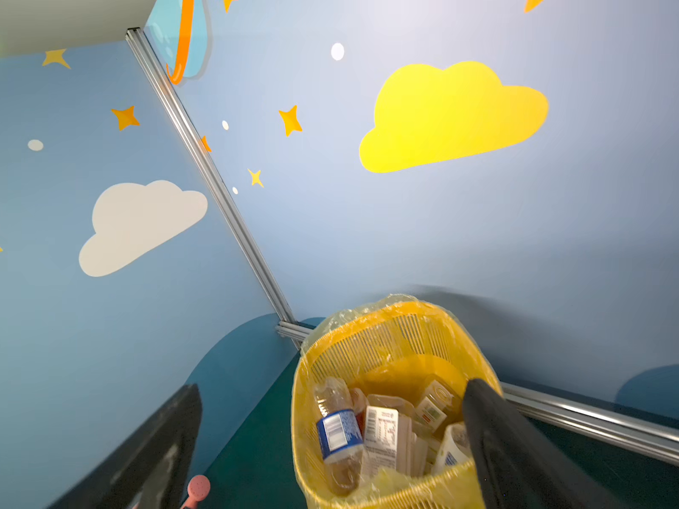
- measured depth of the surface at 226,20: 44.9 centimetres
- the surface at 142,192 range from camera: 62.0 centimetres
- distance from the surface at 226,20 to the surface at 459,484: 66.2 centimetres
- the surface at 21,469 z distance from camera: 50.9 centimetres
